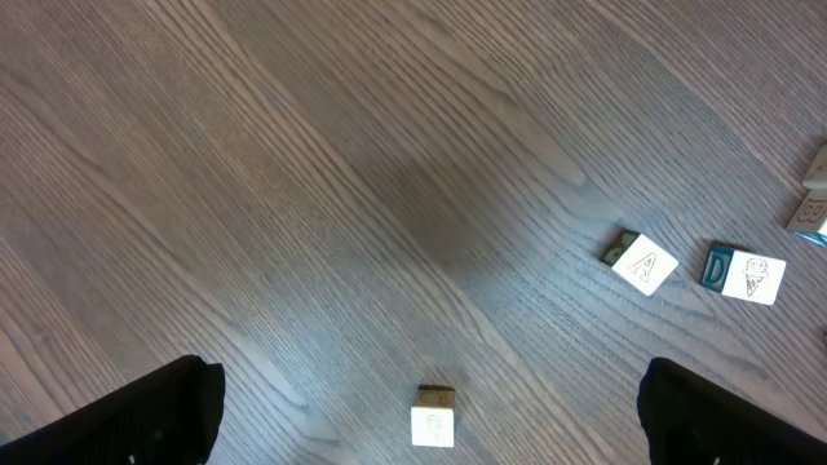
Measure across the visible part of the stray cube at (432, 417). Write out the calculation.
Actual span ~ 3.0 cm
Edge pixels: (411, 417), (452, 418)
Span in pixels = sqrt((452 - 411)**2 + (418 - 417)**2) = 41 px
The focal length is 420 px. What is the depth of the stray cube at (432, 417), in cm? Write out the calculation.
Distance from the camera = focal length * actual span / span in pixels = 420 * 3.0 / 41 = 30.7 cm
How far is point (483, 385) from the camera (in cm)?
32.2
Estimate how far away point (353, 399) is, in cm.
34.0
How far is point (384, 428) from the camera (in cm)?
33.9
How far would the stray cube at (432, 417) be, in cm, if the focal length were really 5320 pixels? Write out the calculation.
Distance from the camera = focal length * actual span / span in pixels = 5320 * 3.0 / 41 = 389.3 cm
